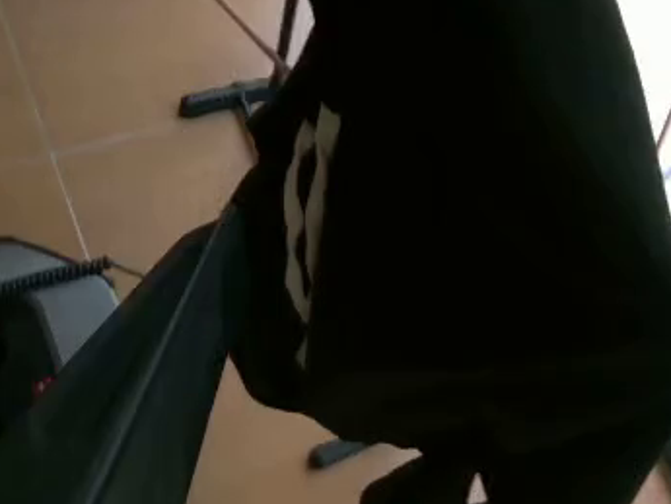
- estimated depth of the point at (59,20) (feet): 4
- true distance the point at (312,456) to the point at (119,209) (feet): 2
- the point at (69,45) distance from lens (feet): 4
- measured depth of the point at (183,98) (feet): 4
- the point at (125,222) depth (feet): 4
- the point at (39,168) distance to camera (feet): 4
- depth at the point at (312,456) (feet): 4
